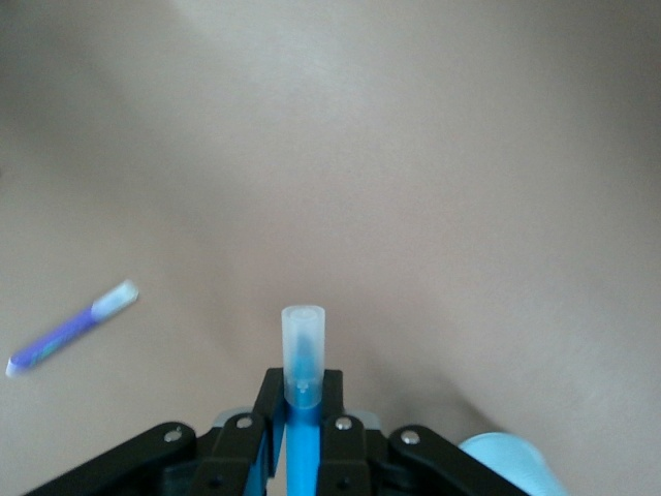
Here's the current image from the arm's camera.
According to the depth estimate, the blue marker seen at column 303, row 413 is 14.1 cm from the camera.
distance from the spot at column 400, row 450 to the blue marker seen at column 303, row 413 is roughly 4.5 cm
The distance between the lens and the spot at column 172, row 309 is 33.6 cm.
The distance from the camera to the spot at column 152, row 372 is 34.2 cm.
